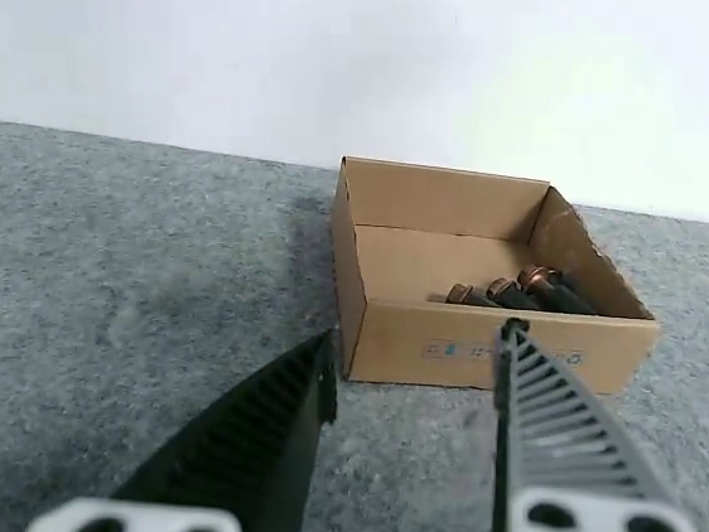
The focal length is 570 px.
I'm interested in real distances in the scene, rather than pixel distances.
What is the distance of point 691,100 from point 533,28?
14.6 cm

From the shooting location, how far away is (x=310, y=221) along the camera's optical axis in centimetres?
39.4

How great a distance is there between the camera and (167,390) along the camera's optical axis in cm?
25.9

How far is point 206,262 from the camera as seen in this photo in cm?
33.8

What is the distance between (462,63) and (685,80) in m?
0.174

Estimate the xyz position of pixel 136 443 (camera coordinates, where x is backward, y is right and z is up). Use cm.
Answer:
(-23.5, -8.8, -7.1)

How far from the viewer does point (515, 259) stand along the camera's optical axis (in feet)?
1.303

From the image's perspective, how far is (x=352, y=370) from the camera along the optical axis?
0.275 meters

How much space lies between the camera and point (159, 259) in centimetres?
33.4

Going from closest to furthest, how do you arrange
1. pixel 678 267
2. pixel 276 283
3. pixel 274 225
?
pixel 276 283
pixel 274 225
pixel 678 267

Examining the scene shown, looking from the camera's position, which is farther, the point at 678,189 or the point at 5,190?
the point at 678,189

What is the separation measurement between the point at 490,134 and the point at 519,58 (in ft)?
0.199

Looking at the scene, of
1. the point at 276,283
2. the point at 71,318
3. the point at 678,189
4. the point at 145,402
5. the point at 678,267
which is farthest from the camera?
the point at 678,189

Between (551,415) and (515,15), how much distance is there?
1.230ft

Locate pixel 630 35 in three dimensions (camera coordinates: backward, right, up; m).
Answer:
(-0.409, 0.201, 0.168)

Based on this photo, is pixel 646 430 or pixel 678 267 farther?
pixel 678 267

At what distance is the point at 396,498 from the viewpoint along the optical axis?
23.4 cm

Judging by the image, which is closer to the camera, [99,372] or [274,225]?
[99,372]

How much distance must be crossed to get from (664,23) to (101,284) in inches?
16.32

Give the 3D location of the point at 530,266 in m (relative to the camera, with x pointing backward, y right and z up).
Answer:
(-0.391, 0.122, 0.000)

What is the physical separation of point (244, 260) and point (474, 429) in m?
0.166

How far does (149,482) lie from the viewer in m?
0.084

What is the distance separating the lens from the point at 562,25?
0.404m
